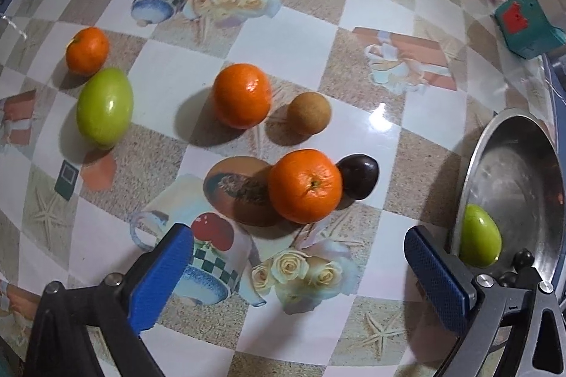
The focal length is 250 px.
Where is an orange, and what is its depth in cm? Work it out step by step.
Pixel: (304, 183)
Opposite edges: (277, 211), (332, 162)
Size in pixels = √((332 - 277)² + (211 - 162)²) = 74 px
Actual size ≈ 3.8 cm
Depth = focal length × actual size / size in pixels = 250 × 3.8 / 74 = 12.8 cm
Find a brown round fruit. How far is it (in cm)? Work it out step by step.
Pixel: (309, 111)
Opposite edges: (293, 129), (325, 98)
Size in pixels = √((325 - 293)² + (129 - 98)²) = 45 px
Actual size ≈ 2.6 cm
Depth = focal length × actual size / size in pixels = 250 × 2.6 / 45 = 14.4 cm
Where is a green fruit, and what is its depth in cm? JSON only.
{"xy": [104, 107], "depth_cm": 11.0}
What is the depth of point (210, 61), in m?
0.159
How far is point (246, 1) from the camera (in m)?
0.171
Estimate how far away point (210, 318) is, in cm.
13.0
